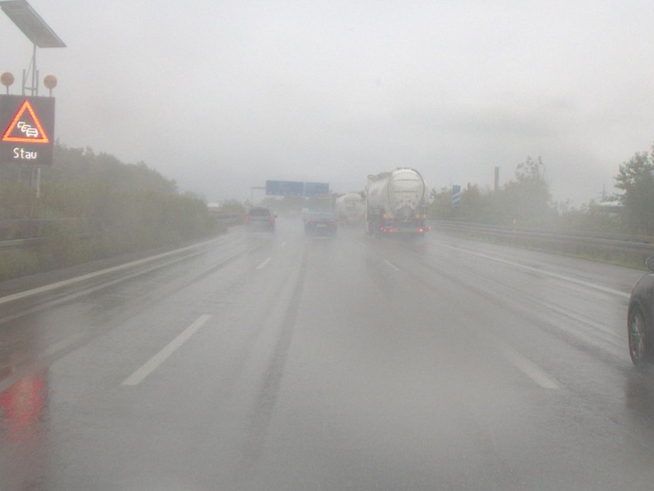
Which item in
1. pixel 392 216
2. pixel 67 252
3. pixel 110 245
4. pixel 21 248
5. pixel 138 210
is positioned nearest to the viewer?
pixel 21 248

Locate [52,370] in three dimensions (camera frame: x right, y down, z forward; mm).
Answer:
(-7220, 3123, 26909)

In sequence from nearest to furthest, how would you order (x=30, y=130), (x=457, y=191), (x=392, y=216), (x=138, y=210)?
(x=30, y=130), (x=138, y=210), (x=392, y=216), (x=457, y=191)

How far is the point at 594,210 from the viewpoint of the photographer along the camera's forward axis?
5385 centimetres

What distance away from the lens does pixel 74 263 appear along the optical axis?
25.8m

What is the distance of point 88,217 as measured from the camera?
3123 cm

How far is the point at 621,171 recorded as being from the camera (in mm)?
45684

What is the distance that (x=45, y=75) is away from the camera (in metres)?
26.6

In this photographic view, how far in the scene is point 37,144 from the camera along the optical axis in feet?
87.6

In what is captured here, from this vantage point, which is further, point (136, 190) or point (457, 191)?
point (457, 191)

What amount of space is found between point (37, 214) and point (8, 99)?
450 centimetres

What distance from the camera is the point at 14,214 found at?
74.5ft

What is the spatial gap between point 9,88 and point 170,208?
16928mm

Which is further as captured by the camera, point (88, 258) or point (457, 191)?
point (457, 191)

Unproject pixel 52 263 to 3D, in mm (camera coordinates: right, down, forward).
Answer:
(-6347, 379, 23525)

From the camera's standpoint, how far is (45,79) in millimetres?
26651

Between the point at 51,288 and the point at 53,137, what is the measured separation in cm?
819

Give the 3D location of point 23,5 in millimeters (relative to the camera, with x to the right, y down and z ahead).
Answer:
(-7957, -6009, 26459)

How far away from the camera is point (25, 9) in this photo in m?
26.3

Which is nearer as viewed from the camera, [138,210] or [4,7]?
[4,7]

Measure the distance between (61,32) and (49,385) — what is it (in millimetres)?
8886

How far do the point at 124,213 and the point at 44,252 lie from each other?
8761 mm

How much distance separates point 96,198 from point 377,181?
2342 cm
